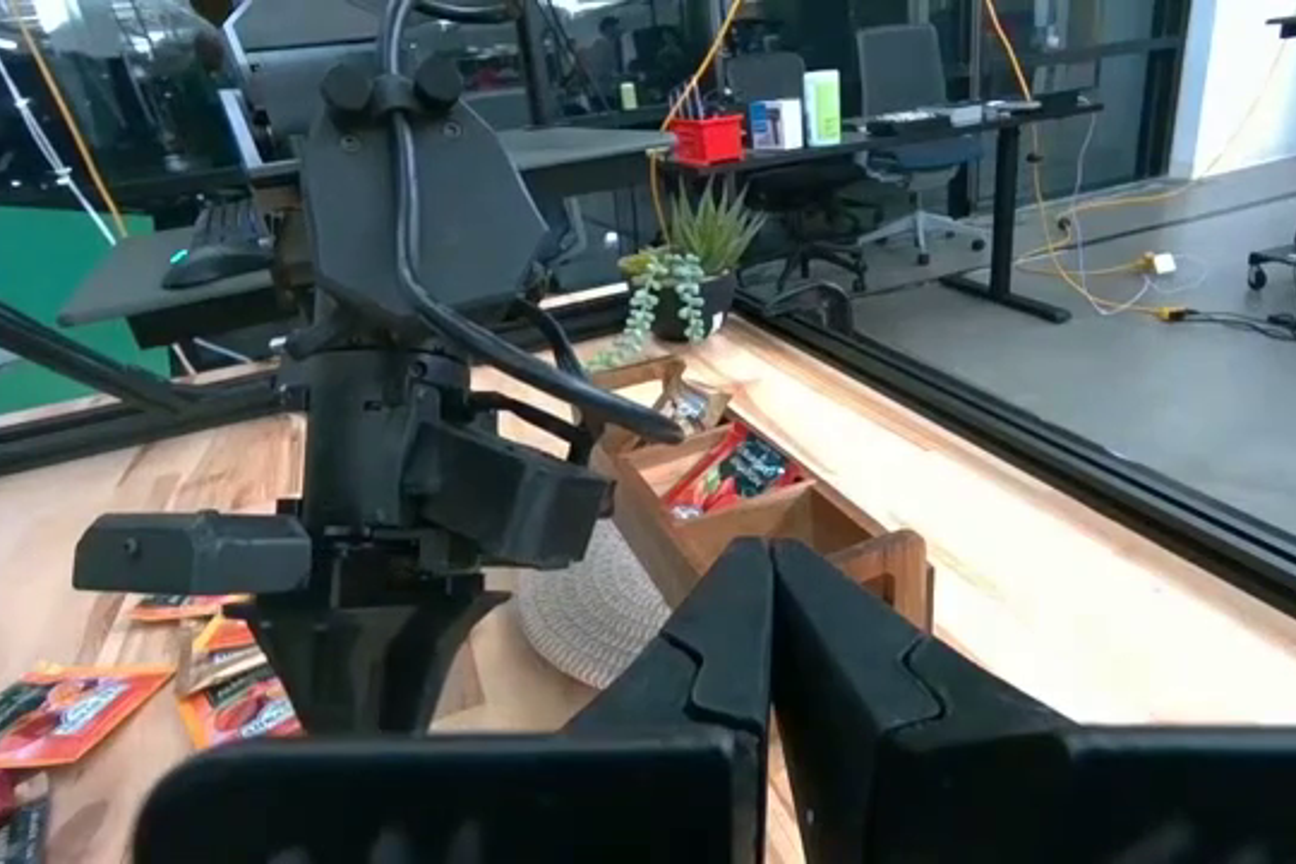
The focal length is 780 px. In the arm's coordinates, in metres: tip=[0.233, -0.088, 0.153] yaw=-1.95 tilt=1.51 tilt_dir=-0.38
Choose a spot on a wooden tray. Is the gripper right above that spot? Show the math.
Wooden tray: pixel (776, 502)
Spot straight below the gripper: below the image
Gap right in the image ≈ 0.008 m
Gap up in the image ≈ 0.214 m
Image right, in the arm's axes = (cos(yaw), sin(yaw)) = (cos(-1.95), sin(-1.95)) = (-0.370, -0.929)
Image up, in the arm's axes = (-sin(yaw), cos(yaw)) = (0.929, -0.370)
Move = gap right × image right + gap up × image up = 0.008 × (-0.370, -0.929) + 0.214 × (0.929, -0.370) = (0.196, -0.087) m
Goal = tip + move = (0.233, -0.088) + (0.196, -0.087) = (0.429, -0.175) m
Length of the move = √(0.196² + (-0.087)²) = 0.214 m
Lined up (within 0.02 m)? 0.214 ≥ 0.02, so no
